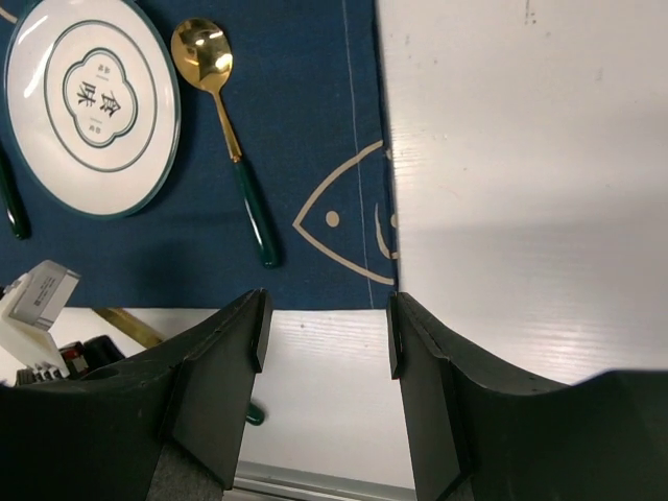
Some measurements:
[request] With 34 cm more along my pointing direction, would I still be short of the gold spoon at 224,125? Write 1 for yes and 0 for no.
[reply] 0
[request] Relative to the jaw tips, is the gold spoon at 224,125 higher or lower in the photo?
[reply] higher
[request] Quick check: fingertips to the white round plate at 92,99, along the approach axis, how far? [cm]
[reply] 22.6 cm
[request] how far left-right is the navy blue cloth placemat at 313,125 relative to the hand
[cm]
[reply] 1.6 cm to the left
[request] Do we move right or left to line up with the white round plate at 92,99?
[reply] left
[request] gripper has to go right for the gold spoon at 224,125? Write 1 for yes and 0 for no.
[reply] 0
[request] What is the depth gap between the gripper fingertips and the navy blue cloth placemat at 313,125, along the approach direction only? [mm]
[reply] 168 mm
